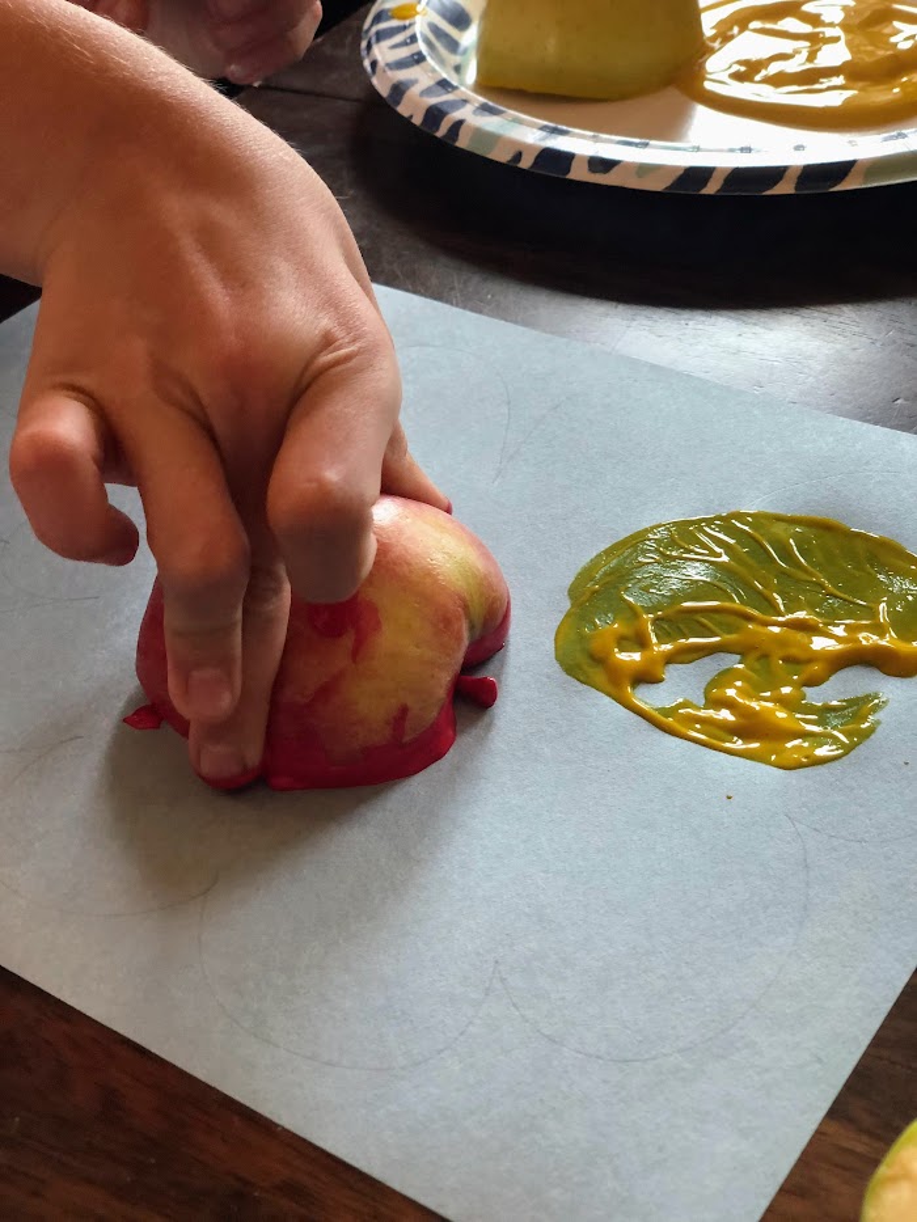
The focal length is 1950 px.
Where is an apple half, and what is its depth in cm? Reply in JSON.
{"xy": [371, 659], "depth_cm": 35.4}
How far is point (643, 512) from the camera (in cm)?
39.6
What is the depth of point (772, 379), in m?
0.419
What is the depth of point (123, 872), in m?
0.340
